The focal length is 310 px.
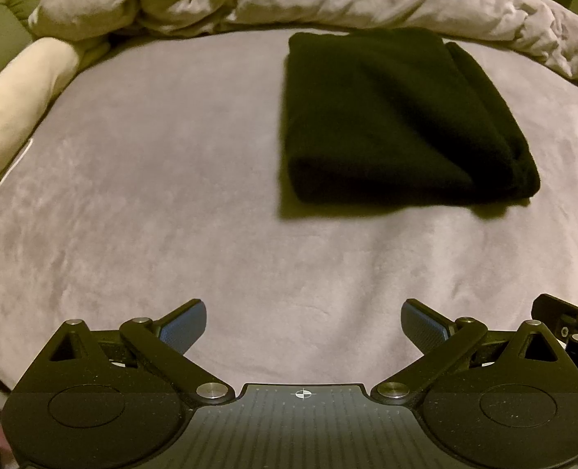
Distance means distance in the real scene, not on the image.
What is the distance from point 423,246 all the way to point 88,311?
1.088 feet

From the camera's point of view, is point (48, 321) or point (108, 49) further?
point (108, 49)

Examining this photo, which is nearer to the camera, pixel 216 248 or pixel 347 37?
pixel 216 248

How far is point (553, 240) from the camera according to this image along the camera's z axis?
25.7 cm

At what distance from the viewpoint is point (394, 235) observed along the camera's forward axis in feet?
0.898

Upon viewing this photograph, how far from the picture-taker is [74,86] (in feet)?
1.528

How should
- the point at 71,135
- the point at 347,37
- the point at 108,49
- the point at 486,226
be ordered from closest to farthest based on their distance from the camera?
1. the point at 486,226
2. the point at 347,37
3. the point at 71,135
4. the point at 108,49

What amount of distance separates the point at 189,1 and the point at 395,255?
600 mm

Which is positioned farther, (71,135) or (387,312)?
(71,135)

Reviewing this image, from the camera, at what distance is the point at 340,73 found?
0.280 meters

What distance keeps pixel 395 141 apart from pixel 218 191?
0.181 m

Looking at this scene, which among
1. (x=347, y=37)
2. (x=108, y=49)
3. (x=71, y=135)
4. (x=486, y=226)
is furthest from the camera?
(x=108, y=49)

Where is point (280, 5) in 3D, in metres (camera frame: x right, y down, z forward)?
(-0.022, -0.431, 0.460)

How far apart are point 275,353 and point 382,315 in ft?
0.303

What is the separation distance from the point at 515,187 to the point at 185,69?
515 mm

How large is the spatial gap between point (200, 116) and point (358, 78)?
21.2 cm

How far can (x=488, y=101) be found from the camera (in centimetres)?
28.6

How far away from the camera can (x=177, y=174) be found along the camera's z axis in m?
0.325

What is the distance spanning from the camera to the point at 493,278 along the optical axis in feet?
0.805

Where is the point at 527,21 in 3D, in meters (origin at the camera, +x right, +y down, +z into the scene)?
(0.549, -0.494, 0.413)

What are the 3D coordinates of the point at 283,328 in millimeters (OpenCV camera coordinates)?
(-5, 76, 241)

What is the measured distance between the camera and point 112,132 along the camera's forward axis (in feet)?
1.228

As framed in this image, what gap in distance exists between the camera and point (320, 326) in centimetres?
24.0
